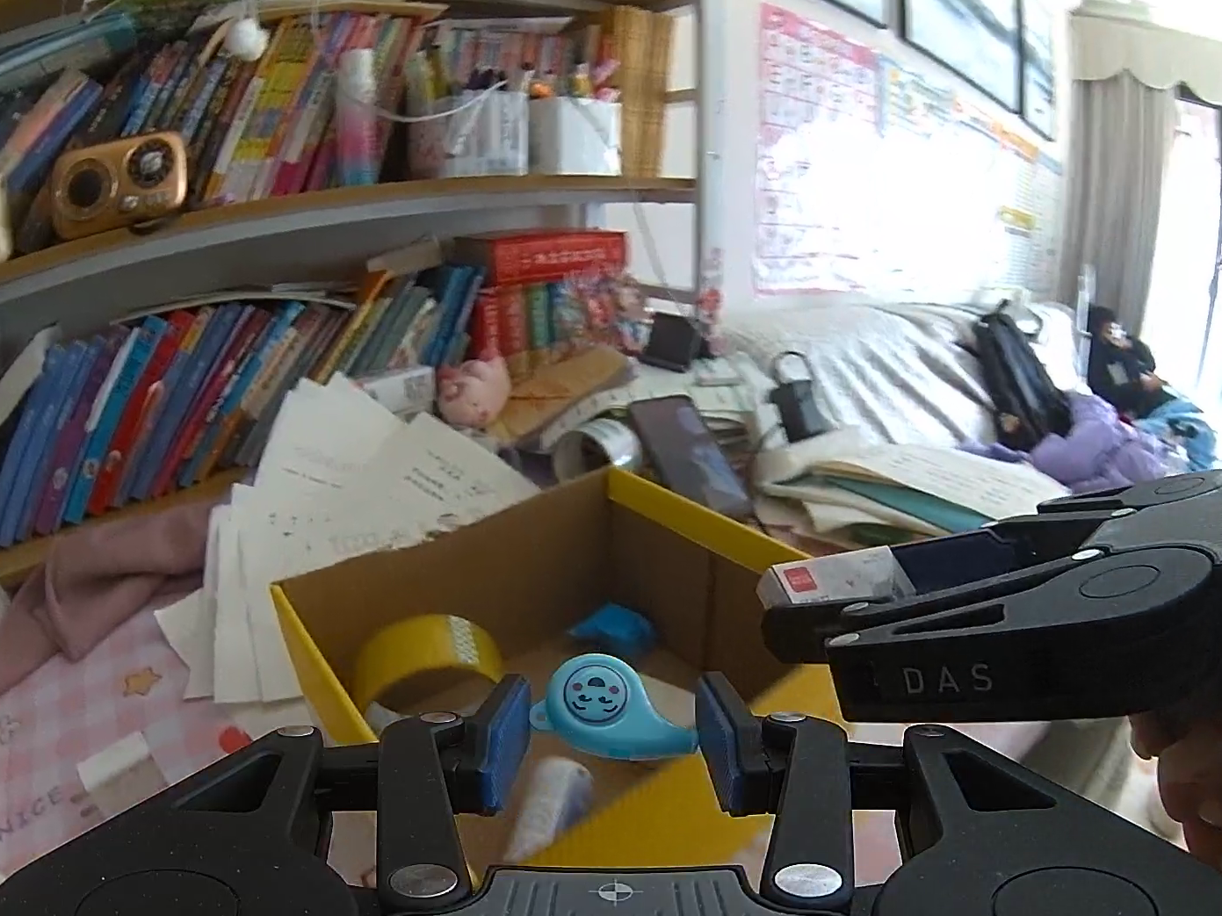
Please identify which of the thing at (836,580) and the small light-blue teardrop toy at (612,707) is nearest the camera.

The small light-blue teardrop toy.

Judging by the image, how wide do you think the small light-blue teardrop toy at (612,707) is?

0.021 metres.

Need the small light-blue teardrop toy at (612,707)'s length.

0.037 metres.

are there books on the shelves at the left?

yes, lots of them

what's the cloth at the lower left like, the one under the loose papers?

It's a pink and white checked cloth with some printed letters and a star.

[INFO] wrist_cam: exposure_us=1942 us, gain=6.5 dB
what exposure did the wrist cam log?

The logged exposure is 1942 us.

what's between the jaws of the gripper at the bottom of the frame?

a light-blue teardrop-shaped item with a face

